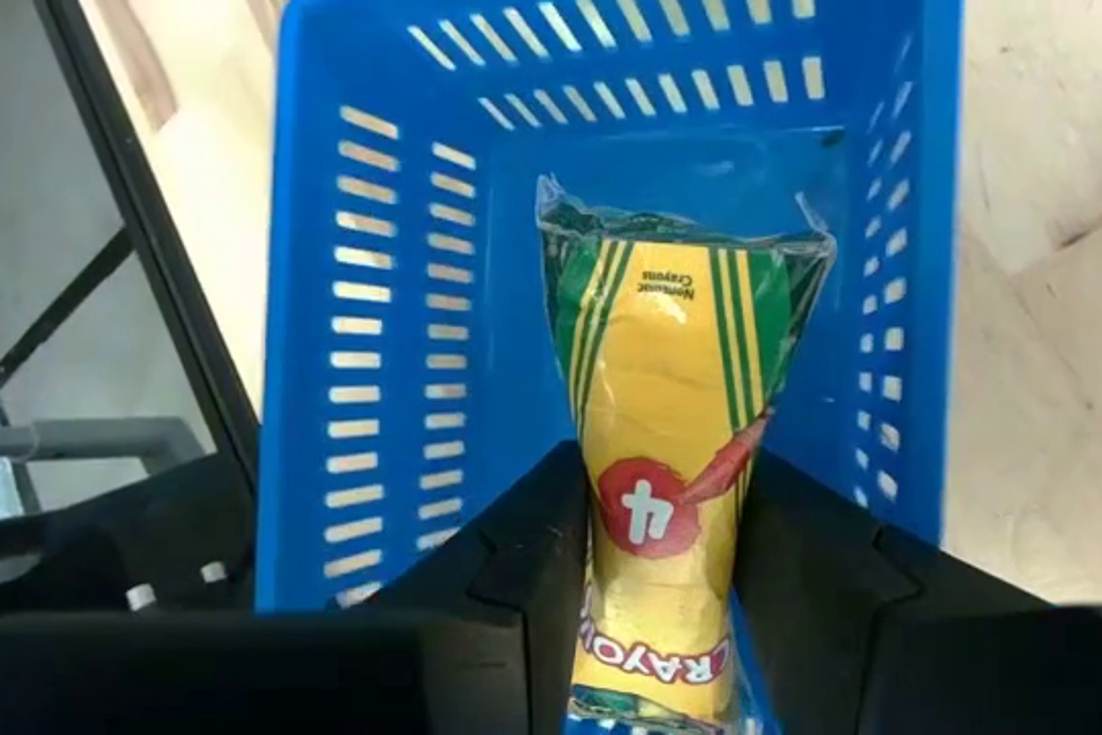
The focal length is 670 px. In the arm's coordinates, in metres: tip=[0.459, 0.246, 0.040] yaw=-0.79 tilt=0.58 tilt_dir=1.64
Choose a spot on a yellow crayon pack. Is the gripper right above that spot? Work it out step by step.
Yellow crayon pack: at (674, 409)
Spot straight below the gripper: (667, 476)
Offset right in the picture ≈ 0.011 m
Offset up in the picture ≈ 0.013 m
Picture right, in the arm's axes = (cos(yaw), sin(yaw)) = (cos(-0.79), sin(-0.79)) = (0.704, -0.710)
Picture up, in the arm's axes = (-sin(yaw), cos(yaw)) = (0.710, 0.704)
Move = offset right × picture right + offset up × picture up = 0.011 × (0.704, -0.710) + 0.013 × (0.710, 0.704) = (0.017, 0.001) m
New position = tip + move = (0.459, 0.246) + (0.017, 0.001) = (0.476, 0.247) m
Distance to move = √(0.017² + 0.001²) = 0.017 m
Lined up (within 0.02 m)? 0.017 < 0.02, so yes
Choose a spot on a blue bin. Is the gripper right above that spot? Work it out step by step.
Blue bin: at (343, 307)
Spot straight below the gripper: (667, 476)
Offset right in the picture ≈ -0.063 m
Offset up in the picture ≈ 0.029 m
Picture right, in the arm's axes = (cos(yaw), sin(yaw)) = (cos(-0.79), sin(-0.79)) = (0.704, -0.710)
Picture up, in the arm's axes = (-sin(yaw), cos(yaw)) = (0.710, 0.704)
Move = offset right × picture right + offset up × picture up = -0.063 × (0.704, -0.710) + 0.029 × (0.710, 0.704) = (-0.024, 0.065) m
New position = tip + move = (0.459, 0.246) + (-0.024, 0.065) = (0.435, 0.311) m
Distance to move = √((-0.024)² + 0.065²) = 0.069 m
Lined up (within 0.02 m)? 0.069 ≥ 0.02, so no
